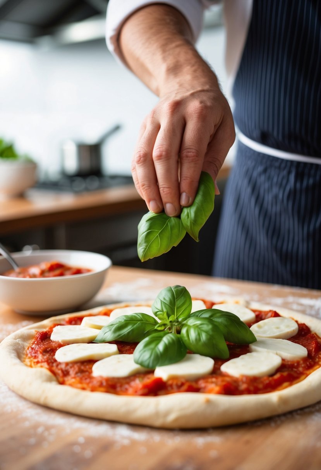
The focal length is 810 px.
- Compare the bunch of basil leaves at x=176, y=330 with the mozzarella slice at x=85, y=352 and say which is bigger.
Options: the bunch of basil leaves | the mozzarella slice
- the bunch of basil leaves
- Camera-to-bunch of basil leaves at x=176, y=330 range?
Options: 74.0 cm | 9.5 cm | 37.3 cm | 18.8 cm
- 74.0 cm
